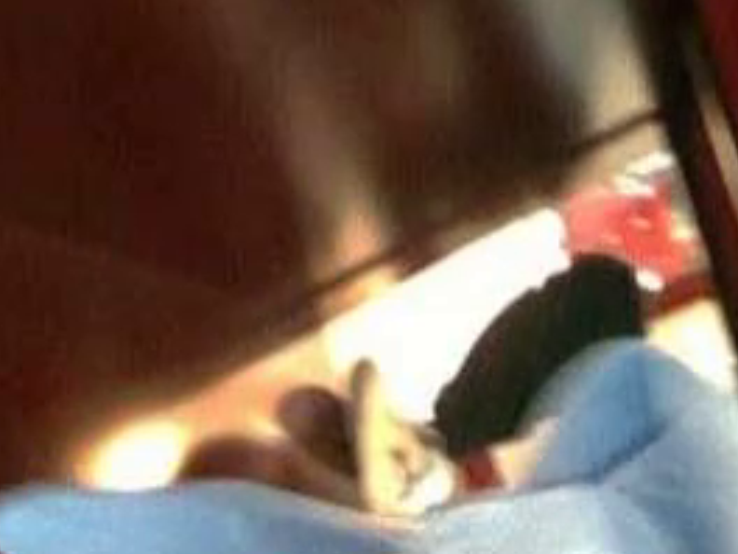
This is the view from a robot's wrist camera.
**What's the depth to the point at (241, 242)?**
1.085m.

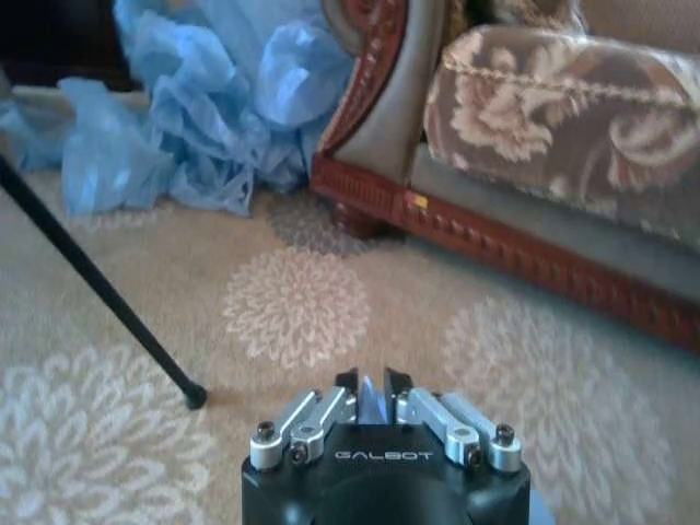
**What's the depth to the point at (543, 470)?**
0.600m.

